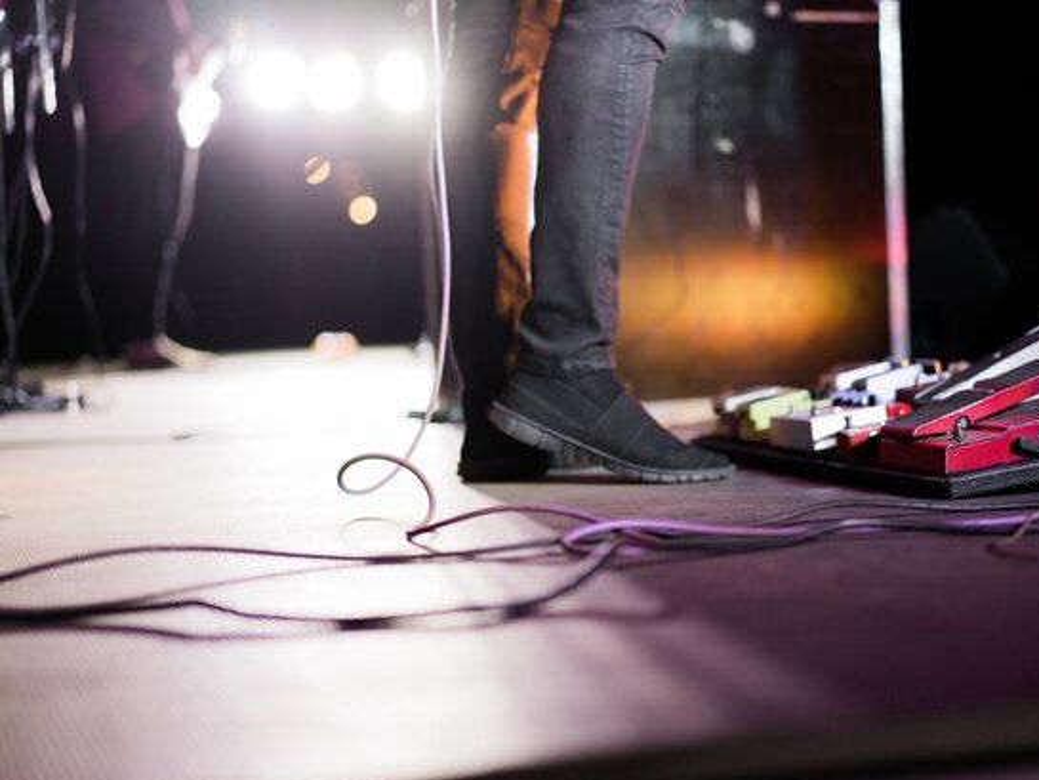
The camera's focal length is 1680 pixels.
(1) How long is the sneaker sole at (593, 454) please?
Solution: Around 0.28 metres, longest side.
